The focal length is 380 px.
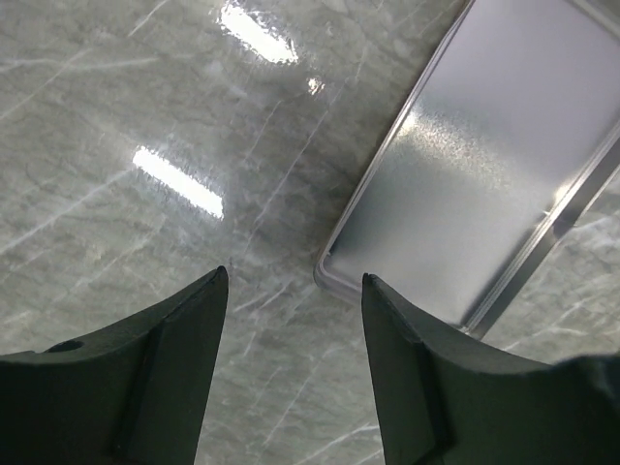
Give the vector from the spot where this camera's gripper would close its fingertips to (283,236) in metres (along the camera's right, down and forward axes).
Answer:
(-0.008, -0.017, 0.065)

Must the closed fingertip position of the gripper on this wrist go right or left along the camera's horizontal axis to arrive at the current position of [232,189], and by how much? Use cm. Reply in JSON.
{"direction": "left", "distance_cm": 3.4}

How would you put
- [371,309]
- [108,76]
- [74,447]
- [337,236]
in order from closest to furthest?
[74,447] → [371,309] → [108,76] → [337,236]

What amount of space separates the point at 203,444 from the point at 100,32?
0.852 ft

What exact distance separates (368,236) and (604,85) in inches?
5.77

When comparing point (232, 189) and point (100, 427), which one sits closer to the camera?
point (100, 427)

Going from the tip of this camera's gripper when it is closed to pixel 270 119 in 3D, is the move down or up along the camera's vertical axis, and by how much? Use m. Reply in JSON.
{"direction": "up", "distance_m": 0.076}

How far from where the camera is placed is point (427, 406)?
68 mm

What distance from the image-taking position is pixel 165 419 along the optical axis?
0.090 metres

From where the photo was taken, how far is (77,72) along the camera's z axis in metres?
0.177

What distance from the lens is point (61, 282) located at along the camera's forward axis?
8.44 inches

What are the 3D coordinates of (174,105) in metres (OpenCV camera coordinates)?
(-0.066, -0.064, 0.185)

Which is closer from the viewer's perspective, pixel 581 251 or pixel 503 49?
pixel 503 49

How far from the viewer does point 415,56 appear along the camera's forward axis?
0.185m

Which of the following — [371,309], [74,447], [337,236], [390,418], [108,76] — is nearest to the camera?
[74,447]

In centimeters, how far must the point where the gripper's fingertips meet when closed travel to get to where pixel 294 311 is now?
8.8

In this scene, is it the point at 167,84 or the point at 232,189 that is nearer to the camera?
the point at 167,84

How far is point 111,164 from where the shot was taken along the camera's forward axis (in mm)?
193

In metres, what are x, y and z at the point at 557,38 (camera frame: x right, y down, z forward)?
(0.124, -0.098, 0.187)

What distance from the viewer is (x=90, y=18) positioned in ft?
0.556

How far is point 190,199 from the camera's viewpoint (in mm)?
203

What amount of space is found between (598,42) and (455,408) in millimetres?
219

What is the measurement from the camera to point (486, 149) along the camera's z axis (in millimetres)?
205

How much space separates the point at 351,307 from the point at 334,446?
0.118 metres

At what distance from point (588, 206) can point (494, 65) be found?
10.5 cm

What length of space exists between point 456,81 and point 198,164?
0.139 meters

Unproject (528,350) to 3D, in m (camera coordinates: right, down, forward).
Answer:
(0.151, 0.079, 0.257)
